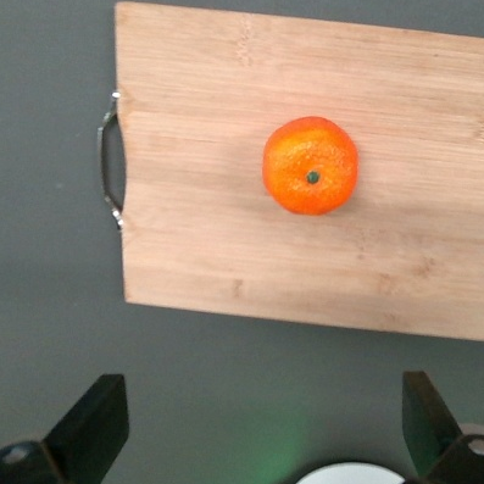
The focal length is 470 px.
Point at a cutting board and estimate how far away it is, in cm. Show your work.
Pixel: (389, 96)
Opposite edges: (320, 323), (352, 25)
Size in pixels = sqrt((352 - 320)^2 + (323 - 25)^2) = 300 px
True size: about 23.7 cm
Depth = focal length * true size / size in pixels = 470 * 23.7 / 300 = 37.1 cm
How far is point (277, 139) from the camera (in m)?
0.315
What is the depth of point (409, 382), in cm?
14.1
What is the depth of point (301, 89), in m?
0.341
